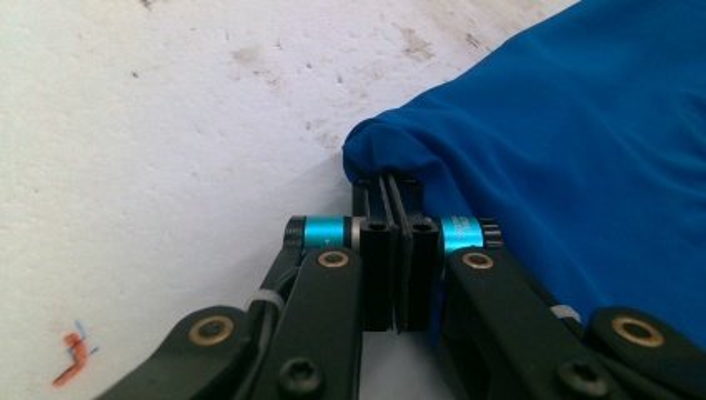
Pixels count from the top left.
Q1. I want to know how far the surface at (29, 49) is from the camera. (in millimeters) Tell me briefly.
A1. About 128 mm.

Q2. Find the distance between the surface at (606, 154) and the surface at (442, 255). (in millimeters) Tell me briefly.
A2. About 103 mm.

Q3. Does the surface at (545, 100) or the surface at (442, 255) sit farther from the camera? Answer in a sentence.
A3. That would be the surface at (545, 100).

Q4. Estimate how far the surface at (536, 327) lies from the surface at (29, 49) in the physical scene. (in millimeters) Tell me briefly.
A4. 177 mm or so.

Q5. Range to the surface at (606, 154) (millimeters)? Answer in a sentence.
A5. The surface at (606, 154) sits about 142 mm away.

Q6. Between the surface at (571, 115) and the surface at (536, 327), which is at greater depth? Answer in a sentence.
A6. That's the surface at (571, 115).

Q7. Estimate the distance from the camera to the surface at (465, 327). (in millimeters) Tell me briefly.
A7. 69 mm.

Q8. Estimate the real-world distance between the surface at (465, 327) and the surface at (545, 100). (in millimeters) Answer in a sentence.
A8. That's roughly 119 mm.

